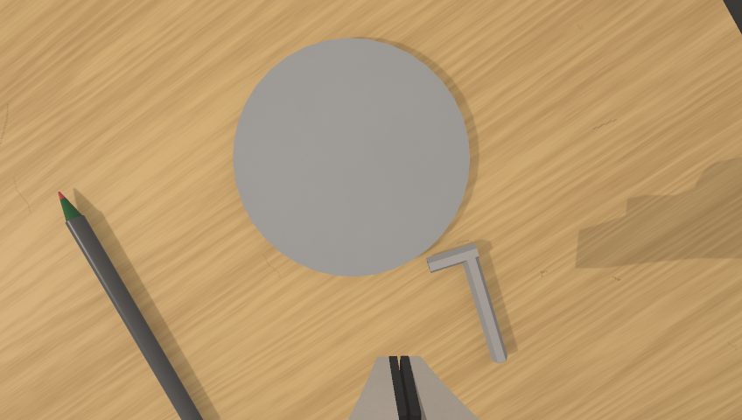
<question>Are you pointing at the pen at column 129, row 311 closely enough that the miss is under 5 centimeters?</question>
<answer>No.</answer>
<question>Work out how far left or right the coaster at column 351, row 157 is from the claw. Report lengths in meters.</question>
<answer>Estimate: 0.014 meters left.</answer>
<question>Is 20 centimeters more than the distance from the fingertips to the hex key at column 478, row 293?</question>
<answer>Yes.</answer>
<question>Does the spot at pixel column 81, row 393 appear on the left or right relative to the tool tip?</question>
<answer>It's left for the spot at pixel column 81, row 393.</answer>
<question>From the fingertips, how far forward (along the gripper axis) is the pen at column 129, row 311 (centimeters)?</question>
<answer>Something like 6.6 centimeters.</answer>
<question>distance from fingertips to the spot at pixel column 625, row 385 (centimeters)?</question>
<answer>It measures 13.5 centimeters.</answer>
